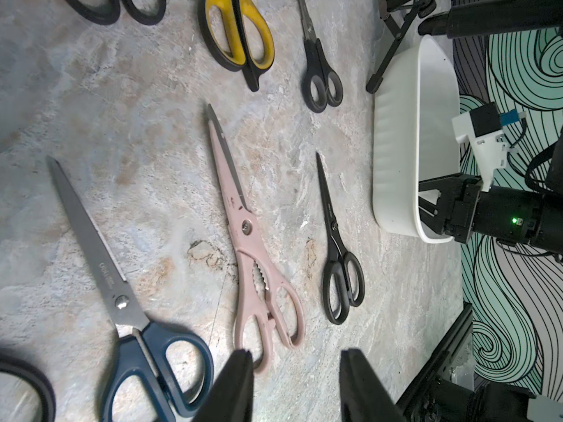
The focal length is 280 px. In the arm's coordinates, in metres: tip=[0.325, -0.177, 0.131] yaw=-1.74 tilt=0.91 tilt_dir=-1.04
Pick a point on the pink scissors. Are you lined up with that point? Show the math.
Pink scissors: at (243, 223)
Going straight down, the gripper lands at: (166, 297)
Gap right in the picture: about 0.053 m
Gap up in the picture: about 0.046 m
Picture right, in the arm's axes = (cos(yaw), sin(yaw)) = (cos(-1.74), sin(-1.74)) = (-0.168, -0.986)
Picture up, in the arm's axes = (-sin(yaw), cos(yaw)) = (0.986, -0.168)
Move = gap right * picture right + gap up * picture up = 0.053 * (-0.168, -0.986) + 0.046 * (0.986, -0.168) = (0.036, -0.060) m
New position = tip + move = (0.325, -0.177) + (0.036, -0.060) = (0.361, -0.237) m
Distance to move = sqrt(0.036^2 + (-0.060)^2) = 0.070 m
Lined up (within 0.02 m)? 0.070 >= 0.02, so no
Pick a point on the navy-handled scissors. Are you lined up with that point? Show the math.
Navy-handled scissors: at (136, 329)
Going straight down, the gripper lands at: (166, 297)
Gap right in the picture: about -0.018 m
Gap up in the picture: about -0.014 m
Picture right, in the arm's axes = (cos(yaw), sin(yaw)) = (cos(-1.74), sin(-1.74)) = (-0.168, -0.986)
Picture up, in the arm's axes = (-sin(yaw), cos(yaw)) = (0.986, -0.168)
Move = gap right * picture right + gap up * picture up = -0.018 * (-0.168, -0.986) + (-0.014) * (0.986, -0.168) = (-0.011, 0.020) m
New position = tip + move = (0.325, -0.177) + (-0.011, 0.020) = (0.314, -0.157) m
Distance to move = sqrt((-0.011)^2 + 0.020^2) = 0.023 m
Lined up (within 0.02 m)? 0.023 >= 0.02, so no
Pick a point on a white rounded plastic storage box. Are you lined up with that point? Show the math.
White rounded plastic storage box: at (415, 106)
Going straight down, the gripper lands at: (166, 297)
Gap right in the picture: about 0.244 m
Gap up in the picture: about 0.170 m
Picture right, in the arm's axes = (cos(yaw), sin(yaw)) = (cos(-1.74), sin(-1.74)) = (-0.168, -0.986)
Picture up, in the arm's axes = (-sin(yaw), cos(yaw)) = (0.986, -0.168)
Move = gap right * picture right + gap up * picture up = 0.244 * (-0.168, -0.986) + 0.170 * (0.986, -0.168) = (0.127, -0.269) m
New position = tip + move = (0.325, -0.177) + (0.127, -0.269) = (0.452, -0.446) m
Distance to move = sqrt(0.127^2 + (-0.269)^2) = 0.297 m
Lined up (within 0.02 m)? 0.297 >= 0.02, so no
